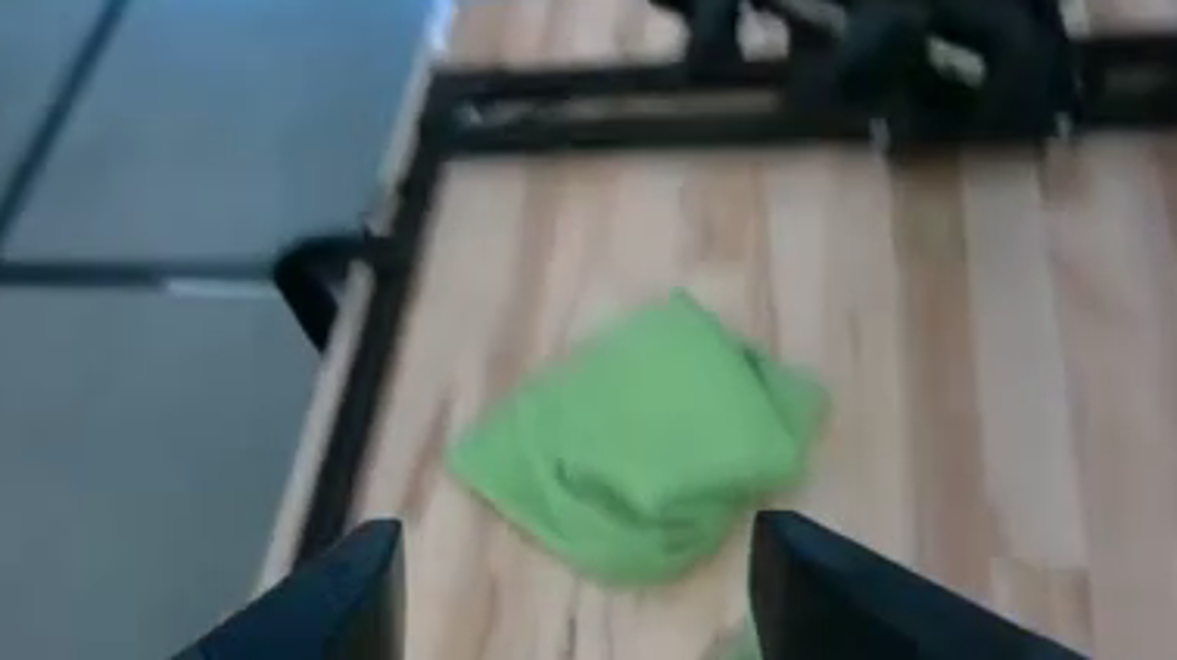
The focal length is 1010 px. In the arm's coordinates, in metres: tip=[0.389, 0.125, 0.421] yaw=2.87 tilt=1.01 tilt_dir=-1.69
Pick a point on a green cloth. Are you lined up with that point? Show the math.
Green cloth: pixel (646, 437)
Spot straight below the gripper: below the picture
Offset right in the picture ≈ -0.009 m
Offset up in the picture ≈ 0.253 m
Picture right, in the arm's axes = (cos(yaw), sin(yaw)) = (cos(2.87), sin(2.87)) = (-0.963, 0.268)
Picture up, in the arm's axes = (-sin(yaw), cos(yaw)) = (-0.268, -0.963)
Move = offset right * picture right + offset up * picture up = -0.009 * (-0.963, 0.268) + 0.253 * (-0.268, -0.963) = (-0.059, -0.246) m
New position = tip + move = (0.389, 0.125) + (-0.059, -0.246) = (0.330, -0.121) m
Distance to move = sqrt((-0.059)^2 + (-0.246)^2) = 0.253 m
Lined up (within 0.02 m)? 0.253 >= 0.02, so no
